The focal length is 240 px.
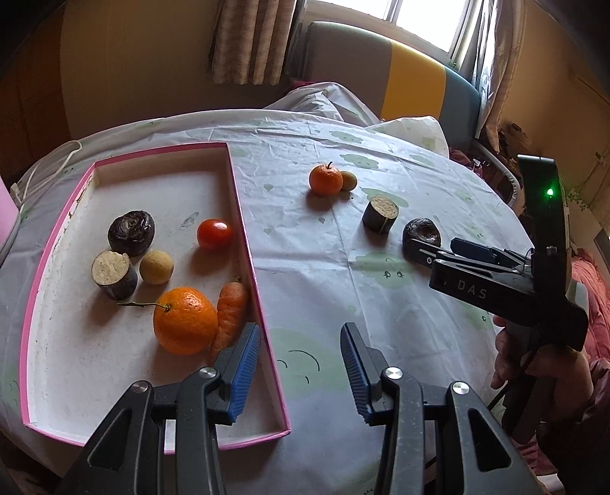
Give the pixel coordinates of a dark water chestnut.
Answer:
(130, 232)

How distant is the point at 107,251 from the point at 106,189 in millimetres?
142

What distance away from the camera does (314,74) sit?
73.6cm

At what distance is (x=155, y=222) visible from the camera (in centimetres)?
18.8

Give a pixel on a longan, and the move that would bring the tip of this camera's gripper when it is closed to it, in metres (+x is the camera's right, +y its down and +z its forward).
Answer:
(156, 266), offset (-0.098, -0.034, 0.009)

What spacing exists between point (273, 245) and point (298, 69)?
1.082 metres

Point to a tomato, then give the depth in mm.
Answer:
(214,233), 165 mm

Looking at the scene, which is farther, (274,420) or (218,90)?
(218,90)

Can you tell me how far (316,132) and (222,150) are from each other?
20.5 centimetres

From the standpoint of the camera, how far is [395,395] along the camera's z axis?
0.215ft

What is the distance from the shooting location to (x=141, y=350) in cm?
12.1

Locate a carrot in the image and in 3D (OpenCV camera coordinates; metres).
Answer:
(230, 310), at (-0.042, 0.027, 0.137)

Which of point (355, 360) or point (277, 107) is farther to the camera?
point (277, 107)

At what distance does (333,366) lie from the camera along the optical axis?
14.5cm

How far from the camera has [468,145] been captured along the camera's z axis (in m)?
1.054

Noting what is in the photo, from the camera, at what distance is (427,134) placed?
1.860 ft

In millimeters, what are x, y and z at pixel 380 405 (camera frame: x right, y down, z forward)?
(26, 46, 63)

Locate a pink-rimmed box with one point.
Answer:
(249, 243)

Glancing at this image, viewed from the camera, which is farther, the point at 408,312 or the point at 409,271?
the point at 409,271

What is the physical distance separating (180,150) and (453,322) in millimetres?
352

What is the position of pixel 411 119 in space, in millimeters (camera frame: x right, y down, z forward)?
(352, -461, 569)

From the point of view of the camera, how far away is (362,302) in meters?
0.182
